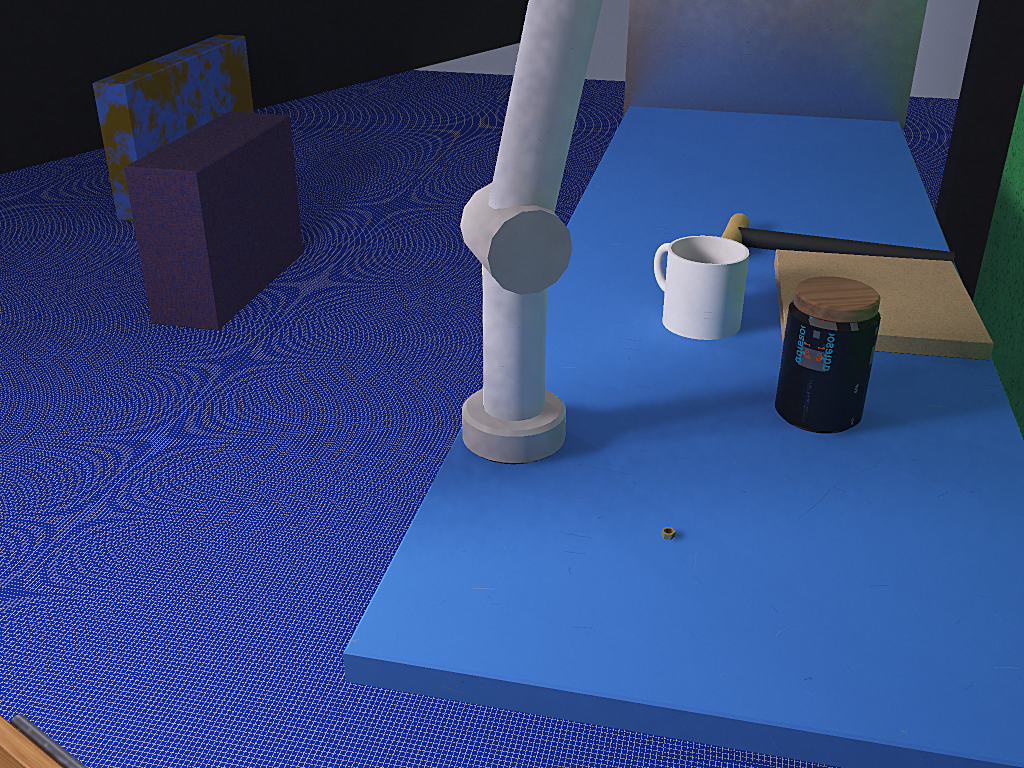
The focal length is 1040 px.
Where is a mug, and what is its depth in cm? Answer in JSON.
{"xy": [703, 286], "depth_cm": 111.3}
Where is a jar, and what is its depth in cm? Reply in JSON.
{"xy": [827, 354], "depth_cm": 92.5}
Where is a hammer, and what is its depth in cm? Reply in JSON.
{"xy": [822, 244], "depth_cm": 134.5}
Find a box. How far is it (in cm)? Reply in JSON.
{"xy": [908, 301], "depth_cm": 118.4}
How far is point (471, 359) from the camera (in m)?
2.706
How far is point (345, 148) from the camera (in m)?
4.421
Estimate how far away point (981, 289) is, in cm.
205.6
